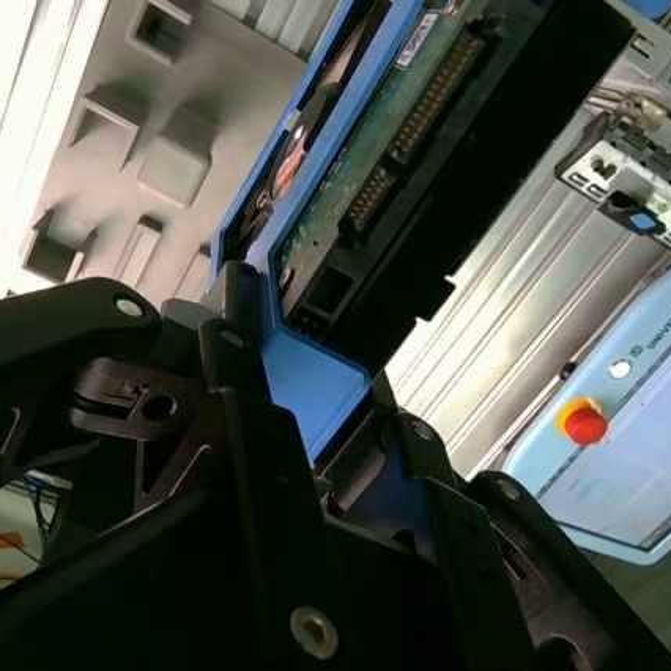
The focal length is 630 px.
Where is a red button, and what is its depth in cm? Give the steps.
Position in the image: (585, 426)
Endpoints: (572, 440), (599, 413)
Size in pixels = √((599 − 572)² + (440 − 413)²) = 38 px
Real size ≈ 2.8 cm
Depth = focal length × real size / size in pixels = 630 × 2.8 / 38 = 46.4 cm
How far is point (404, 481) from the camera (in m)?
0.115
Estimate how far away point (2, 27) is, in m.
0.392
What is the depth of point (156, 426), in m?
0.118
